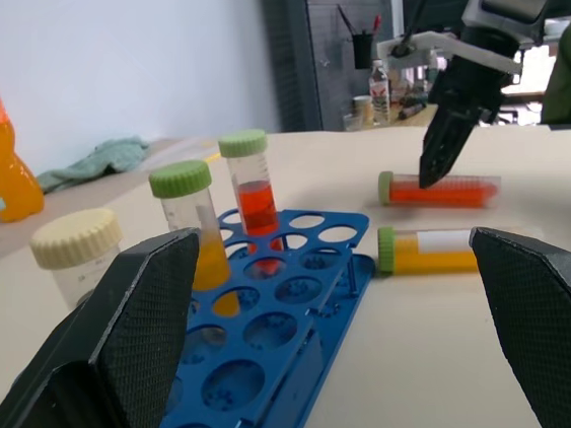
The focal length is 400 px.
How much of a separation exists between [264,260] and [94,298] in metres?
0.201

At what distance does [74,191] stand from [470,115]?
60.5cm

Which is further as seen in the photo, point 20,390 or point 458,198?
point 458,198

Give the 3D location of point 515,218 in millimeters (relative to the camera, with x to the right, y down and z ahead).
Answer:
(201, 4, 342)

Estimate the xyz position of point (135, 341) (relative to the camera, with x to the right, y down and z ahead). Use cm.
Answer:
(-2.5, 2.1, 6.7)

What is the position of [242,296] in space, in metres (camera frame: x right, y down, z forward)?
(-0.024, 0.048, 0.235)

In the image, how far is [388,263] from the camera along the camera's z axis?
0.291 metres

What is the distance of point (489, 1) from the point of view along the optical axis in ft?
0.995

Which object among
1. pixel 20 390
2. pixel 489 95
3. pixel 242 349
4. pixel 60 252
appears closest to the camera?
pixel 20 390

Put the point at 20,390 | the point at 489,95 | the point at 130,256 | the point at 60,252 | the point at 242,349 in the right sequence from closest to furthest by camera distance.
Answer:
the point at 20,390
the point at 130,256
the point at 60,252
the point at 242,349
the point at 489,95

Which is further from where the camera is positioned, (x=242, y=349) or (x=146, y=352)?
(x=242, y=349)

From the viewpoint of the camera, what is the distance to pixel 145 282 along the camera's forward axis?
0.071 m

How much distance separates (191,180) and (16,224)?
1.573ft

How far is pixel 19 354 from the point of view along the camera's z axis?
0.955ft

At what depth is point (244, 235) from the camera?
30.1 centimetres

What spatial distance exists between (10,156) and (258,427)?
57.5 centimetres

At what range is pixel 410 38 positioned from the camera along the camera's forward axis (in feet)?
1.047

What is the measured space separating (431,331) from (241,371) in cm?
12.4

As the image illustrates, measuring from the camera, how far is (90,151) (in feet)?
2.547

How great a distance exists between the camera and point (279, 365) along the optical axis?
0.175 metres

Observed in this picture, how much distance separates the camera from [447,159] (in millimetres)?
352
